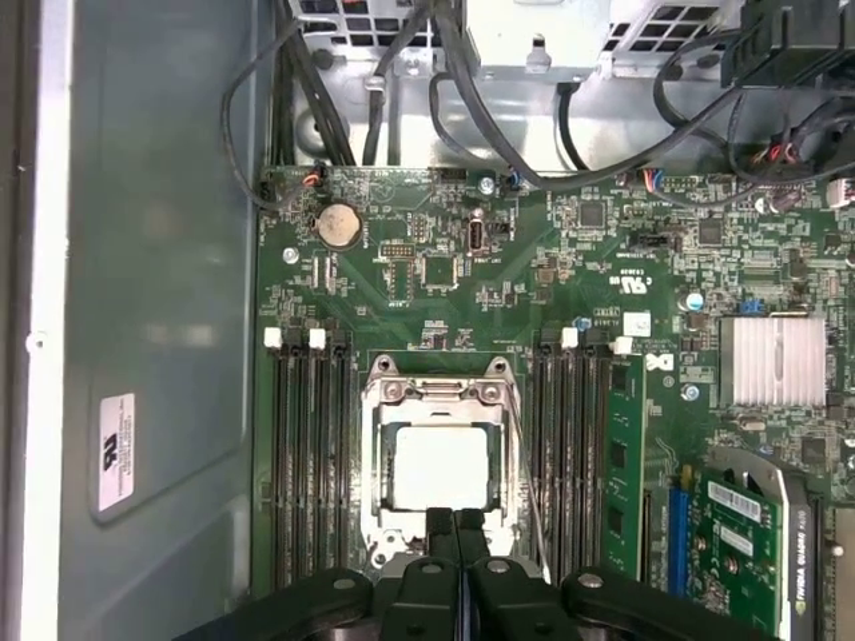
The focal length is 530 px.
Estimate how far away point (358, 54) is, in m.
0.271
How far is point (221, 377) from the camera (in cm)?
22.2
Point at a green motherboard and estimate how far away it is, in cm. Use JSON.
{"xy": [619, 299], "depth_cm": 25.7}
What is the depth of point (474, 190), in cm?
25.8
